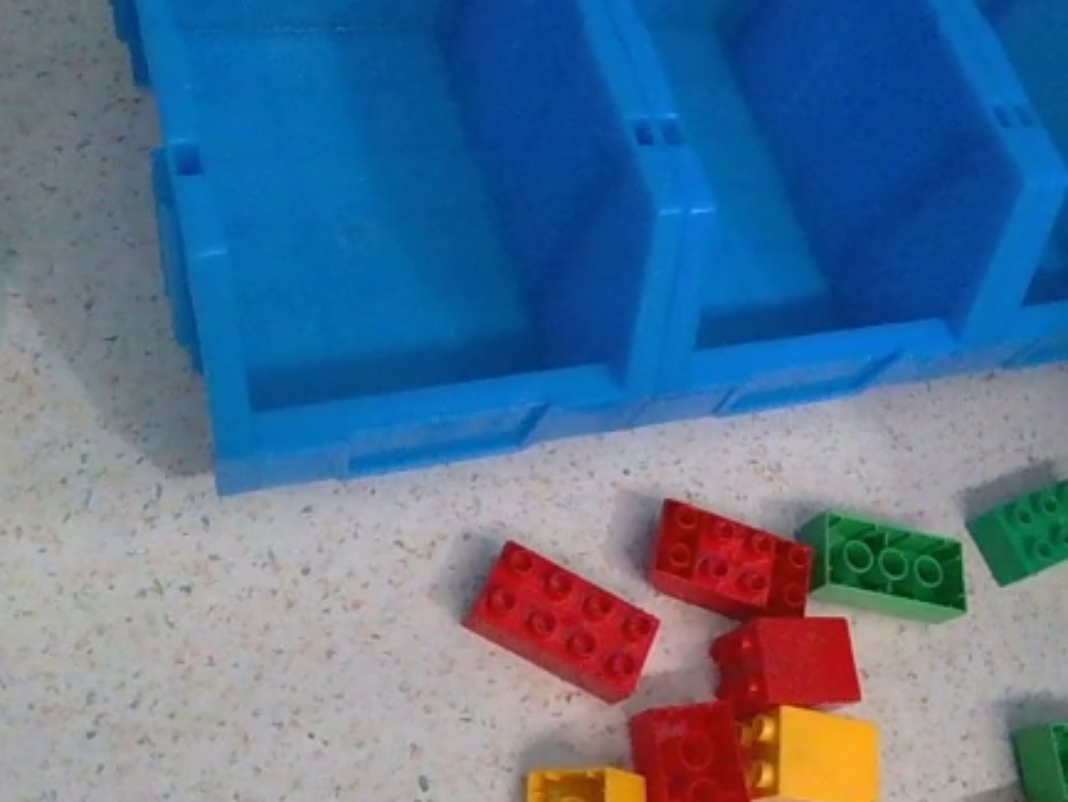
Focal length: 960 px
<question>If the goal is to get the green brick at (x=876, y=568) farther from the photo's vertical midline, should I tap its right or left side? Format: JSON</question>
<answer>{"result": "left"}</answer>
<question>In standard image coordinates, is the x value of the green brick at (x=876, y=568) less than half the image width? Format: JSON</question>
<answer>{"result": "no"}</answer>
